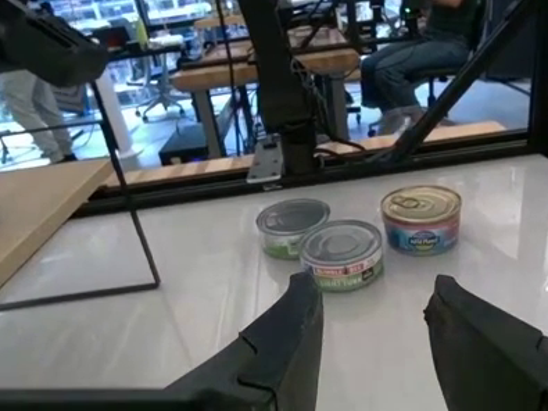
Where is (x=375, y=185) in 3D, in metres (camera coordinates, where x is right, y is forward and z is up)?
(0.145, 0.629, 0.028)

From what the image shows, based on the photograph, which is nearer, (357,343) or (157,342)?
(357,343)

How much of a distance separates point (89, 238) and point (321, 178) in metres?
0.331

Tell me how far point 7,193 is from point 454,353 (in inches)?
15.58

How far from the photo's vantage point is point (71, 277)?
1.810 feet

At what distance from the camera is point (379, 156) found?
66.1 centimetres

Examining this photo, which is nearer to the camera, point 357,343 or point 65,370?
point 357,343

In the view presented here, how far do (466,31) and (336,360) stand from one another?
242.3 centimetres

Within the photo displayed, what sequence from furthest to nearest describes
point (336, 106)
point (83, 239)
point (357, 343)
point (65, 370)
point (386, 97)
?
point (386, 97) → point (336, 106) → point (83, 239) → point (65, 370) → point (357, 343)

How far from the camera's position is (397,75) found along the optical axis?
242.5 centimetres

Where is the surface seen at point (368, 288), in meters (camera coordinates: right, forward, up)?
(0.091, 0.422, -0.079)

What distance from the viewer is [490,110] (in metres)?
2.695

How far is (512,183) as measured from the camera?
1.824 feet

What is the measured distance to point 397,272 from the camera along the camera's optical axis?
17.07 inches

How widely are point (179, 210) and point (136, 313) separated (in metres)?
0.233

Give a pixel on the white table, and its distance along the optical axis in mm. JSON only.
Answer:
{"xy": [537, 274], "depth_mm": 388}

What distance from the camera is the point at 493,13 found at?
2.214 meters

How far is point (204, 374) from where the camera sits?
0.206 feet
